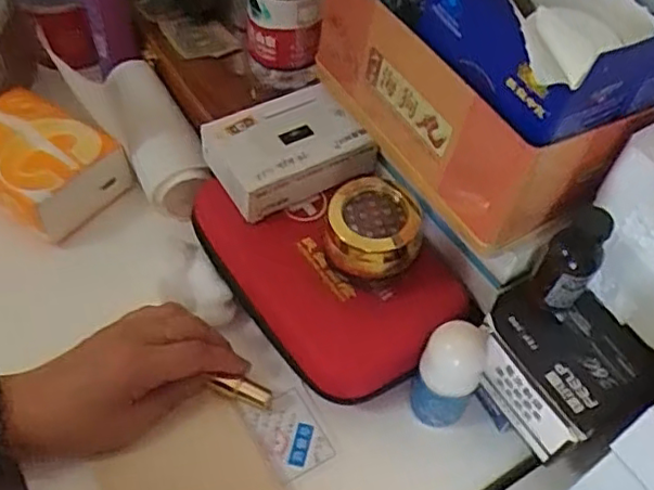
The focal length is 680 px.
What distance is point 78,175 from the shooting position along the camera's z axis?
1.726 ft

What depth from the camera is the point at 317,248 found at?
478 mm

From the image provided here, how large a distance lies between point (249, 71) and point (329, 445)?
0.323 metres

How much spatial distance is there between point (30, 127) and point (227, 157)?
0.184m

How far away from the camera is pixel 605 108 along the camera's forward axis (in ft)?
1.142

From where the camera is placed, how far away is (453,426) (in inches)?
17.93

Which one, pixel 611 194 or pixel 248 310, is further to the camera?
pixel 248 310

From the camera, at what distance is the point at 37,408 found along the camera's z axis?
1.330 ft

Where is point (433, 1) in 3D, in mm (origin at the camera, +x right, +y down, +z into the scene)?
(58, -133, 371)

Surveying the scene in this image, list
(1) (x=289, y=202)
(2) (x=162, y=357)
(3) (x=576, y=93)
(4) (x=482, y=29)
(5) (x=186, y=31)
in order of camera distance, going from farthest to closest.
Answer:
1. (5) (x=186, y=31)
2. (1) (x=289, y=202)
3. (2) (x=162, y=357)
4. (4) (x=482, y=29)
5. (3) (x=576, y=93)

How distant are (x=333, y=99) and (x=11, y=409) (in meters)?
0.308

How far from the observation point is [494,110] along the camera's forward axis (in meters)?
0.368

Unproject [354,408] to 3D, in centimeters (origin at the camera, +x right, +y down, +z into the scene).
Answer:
(1.8, 11.1, 45.9)

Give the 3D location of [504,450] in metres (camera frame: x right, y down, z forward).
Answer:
(0.119, 0.138, 0.455)

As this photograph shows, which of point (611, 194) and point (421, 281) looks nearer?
point (611, 194)

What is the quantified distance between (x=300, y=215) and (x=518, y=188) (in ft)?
0.570

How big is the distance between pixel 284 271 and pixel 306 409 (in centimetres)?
9.8

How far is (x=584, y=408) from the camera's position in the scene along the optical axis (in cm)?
38.4

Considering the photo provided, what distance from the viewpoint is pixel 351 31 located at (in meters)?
0.465

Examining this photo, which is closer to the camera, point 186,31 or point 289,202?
point 289,202

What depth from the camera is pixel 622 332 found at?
40.8 cm

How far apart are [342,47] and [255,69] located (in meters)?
0.113

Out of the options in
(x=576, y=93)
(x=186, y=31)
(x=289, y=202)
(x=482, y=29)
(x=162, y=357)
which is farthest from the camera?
(x=186, y=31)
